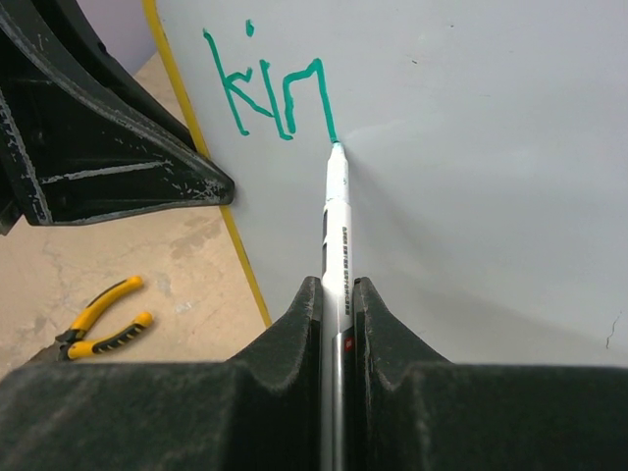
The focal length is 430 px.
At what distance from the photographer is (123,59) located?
64.9cm

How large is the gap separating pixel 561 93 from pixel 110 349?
0.41 metres

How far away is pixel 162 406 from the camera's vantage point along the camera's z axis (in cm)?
3.3

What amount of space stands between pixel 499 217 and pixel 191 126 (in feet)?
0.47

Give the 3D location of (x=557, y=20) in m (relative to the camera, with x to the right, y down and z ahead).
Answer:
(0.070, -0.062, 0.117)

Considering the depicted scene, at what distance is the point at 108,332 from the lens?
1.394 feet

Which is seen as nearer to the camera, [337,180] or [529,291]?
[337,180]

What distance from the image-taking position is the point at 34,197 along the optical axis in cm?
18.6

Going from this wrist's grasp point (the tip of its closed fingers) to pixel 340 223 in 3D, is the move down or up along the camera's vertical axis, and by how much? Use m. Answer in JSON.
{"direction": "up", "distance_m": 0.032}

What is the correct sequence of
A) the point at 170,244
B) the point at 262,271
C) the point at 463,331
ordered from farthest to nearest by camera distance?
the point at 170,244
the point at 262,271
the point at 463,331

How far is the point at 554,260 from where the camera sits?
0.17 m

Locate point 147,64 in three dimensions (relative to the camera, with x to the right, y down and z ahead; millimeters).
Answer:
(-250, -258, 662)

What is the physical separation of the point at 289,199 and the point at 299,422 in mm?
145

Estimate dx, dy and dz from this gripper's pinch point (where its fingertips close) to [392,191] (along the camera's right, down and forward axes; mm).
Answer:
(24, -47, 31)

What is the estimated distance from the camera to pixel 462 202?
168 mm

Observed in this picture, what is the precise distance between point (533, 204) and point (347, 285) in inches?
3.20

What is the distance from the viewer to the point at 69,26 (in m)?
0.18

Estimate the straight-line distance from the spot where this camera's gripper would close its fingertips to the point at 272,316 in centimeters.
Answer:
13.9

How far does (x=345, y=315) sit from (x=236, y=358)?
4.5cm

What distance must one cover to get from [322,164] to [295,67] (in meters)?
0.04

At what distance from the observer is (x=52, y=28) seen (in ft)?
0.58

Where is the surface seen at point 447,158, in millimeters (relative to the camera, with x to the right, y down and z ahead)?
(51, -29, 159)

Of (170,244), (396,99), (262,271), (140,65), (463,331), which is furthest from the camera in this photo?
(140,65)

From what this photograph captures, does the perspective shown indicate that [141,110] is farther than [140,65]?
No

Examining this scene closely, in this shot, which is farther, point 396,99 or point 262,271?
point 262,271

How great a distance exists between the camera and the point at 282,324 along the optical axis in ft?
0.35

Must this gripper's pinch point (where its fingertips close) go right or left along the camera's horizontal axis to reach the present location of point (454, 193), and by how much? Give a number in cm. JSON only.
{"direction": "right", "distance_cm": 4.8}
